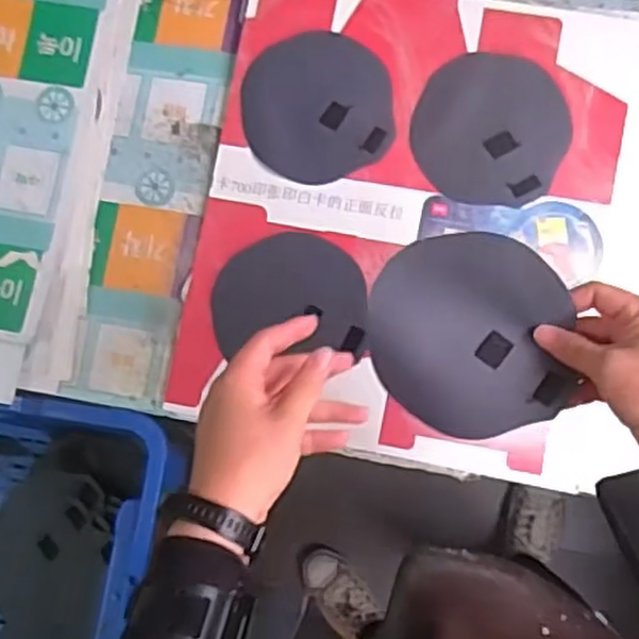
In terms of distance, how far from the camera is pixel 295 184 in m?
0.787

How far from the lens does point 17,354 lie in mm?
790

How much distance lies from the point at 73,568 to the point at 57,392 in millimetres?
231

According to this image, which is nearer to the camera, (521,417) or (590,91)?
(521,417)

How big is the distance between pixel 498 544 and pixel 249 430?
40.81 inches

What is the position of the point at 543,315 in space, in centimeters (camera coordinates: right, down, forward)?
(16.3, -0.3, 55.9)

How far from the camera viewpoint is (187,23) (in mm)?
839

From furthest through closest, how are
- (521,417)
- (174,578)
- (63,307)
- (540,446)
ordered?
(63,307)
(540,446)
(521,417)
(174,578)

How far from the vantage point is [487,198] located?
2.513ft

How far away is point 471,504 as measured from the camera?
1535mm

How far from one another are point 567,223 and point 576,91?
135 millimetres

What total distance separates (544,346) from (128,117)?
510 millimetres

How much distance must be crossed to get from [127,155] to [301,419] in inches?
17.41

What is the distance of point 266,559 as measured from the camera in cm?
144.9

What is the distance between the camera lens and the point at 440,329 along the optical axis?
0.558 m

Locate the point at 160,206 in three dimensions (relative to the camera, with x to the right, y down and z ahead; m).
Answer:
(-0.163, -0.115, 0.807)

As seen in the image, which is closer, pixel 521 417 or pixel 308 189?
pixel 521 417

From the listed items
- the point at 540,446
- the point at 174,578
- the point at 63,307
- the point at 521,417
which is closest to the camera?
the point at 174,578

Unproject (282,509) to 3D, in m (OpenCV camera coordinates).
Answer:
(-0.071, 0.364, 1.471)

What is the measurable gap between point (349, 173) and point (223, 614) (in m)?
0.467

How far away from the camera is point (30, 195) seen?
0.827 metres

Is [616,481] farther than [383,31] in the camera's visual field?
No

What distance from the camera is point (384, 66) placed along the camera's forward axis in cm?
79.8
